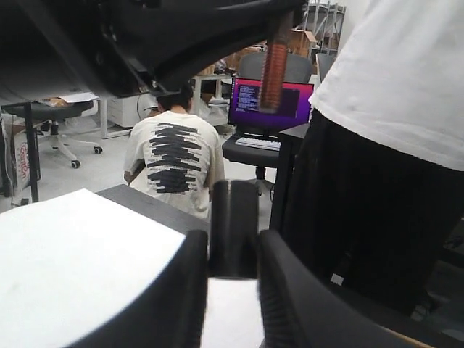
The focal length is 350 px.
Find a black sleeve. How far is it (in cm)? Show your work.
Location: (234, 213)
Opposite edges: (232, 279), (235, 180)
Apparent span = sqrt((235 - 232)**2 + (279 - 180)**2) = 99 px
True span ~ 3.2 cm
Distance = focal length * true span / apparent span = 350 * 3.2 / 99 = 11.3 cm
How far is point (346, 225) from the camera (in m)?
0.731
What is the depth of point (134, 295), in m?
0.460
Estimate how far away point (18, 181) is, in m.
2.190
